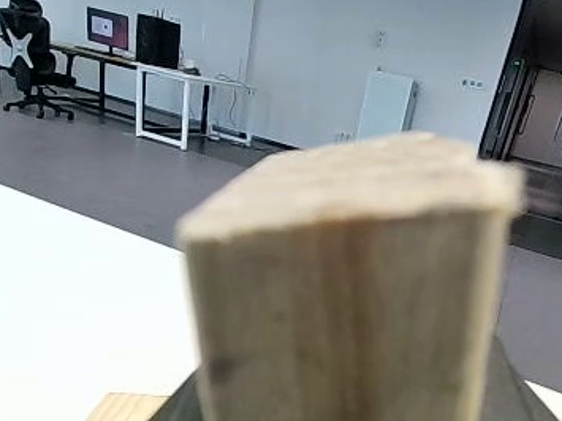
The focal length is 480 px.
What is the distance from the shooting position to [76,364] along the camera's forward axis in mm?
360

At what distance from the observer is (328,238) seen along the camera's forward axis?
4.8cm

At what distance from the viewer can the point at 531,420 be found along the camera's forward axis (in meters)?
0.059

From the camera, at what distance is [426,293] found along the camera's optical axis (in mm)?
47

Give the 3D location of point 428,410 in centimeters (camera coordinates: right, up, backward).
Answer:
(1.6, -2.2, -5.0)

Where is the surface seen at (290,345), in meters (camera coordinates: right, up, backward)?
(0.001, -0.014, -0.050)

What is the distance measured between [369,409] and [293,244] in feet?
0.067

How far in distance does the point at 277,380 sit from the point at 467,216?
0.088ft

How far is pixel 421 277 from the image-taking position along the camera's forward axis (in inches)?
1.85

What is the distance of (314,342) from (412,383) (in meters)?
0.012

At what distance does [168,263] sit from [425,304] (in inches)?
20.02

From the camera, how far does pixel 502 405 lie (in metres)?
0.061

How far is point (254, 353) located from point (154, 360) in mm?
349

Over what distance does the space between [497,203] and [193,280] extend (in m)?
0.032

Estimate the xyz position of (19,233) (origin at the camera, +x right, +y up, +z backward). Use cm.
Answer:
(-26.9, -2.8, -55.8)

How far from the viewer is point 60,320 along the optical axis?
412mm

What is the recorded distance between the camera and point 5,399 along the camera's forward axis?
1.044 ft

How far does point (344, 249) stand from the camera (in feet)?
0.156
